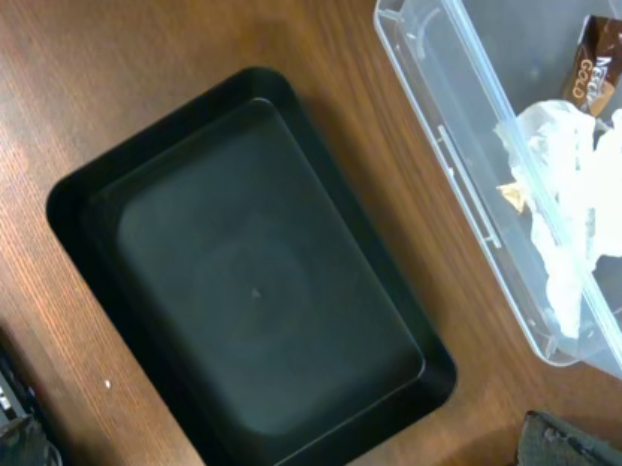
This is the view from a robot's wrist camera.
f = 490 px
**If the paper at pixel (595, 176) were slid sideways to the nearer side edge of the photo, which edge would it reach, left or right?**
right

**To slide the shallow black tray at pixel (214, 230) to the horizontal centre of the photo, which way should it move, right or left?**
right

